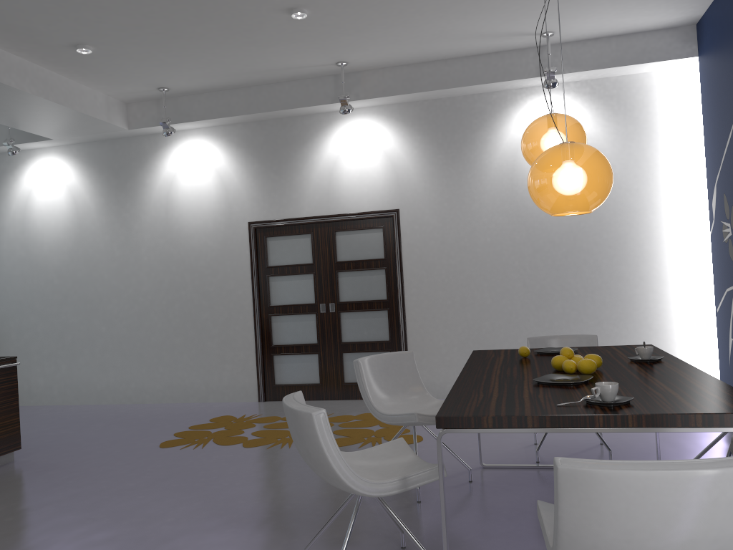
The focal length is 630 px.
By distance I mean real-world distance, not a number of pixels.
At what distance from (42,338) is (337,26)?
538cm

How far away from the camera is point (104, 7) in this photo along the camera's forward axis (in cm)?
485

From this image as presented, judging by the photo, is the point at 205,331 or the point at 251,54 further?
the point at 205,331

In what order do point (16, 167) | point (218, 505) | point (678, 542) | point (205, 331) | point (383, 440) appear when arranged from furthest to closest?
point (16, 167) > point (205, 331) > point (383, 440) > point (218, 505) > point (678, 542)

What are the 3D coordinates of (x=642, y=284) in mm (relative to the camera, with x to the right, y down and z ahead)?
(2742, 96, 6308)

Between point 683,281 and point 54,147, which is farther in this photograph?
point 54,147

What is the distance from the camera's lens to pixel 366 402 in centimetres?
395

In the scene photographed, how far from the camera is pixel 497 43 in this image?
609cm

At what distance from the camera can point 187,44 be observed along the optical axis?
565 cm

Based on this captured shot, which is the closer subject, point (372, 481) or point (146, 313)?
point (372, 481)

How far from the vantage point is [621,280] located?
6.35m

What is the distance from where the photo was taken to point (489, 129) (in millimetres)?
6651

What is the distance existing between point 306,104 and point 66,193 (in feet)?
11.0

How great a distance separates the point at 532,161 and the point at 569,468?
2.29 meters

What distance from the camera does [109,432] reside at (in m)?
6.10

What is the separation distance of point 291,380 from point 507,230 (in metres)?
2.91

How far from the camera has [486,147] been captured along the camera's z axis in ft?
21.8

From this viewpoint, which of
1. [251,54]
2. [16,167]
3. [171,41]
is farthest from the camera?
[16,167]

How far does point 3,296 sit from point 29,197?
4.30 ft

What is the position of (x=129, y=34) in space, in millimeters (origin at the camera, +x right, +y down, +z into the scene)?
(-2005, -2035, 5379)

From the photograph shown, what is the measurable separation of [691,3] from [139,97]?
5565 mm

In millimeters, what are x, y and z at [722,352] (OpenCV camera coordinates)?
(3227, 704, 5752)

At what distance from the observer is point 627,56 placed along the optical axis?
19.9ft
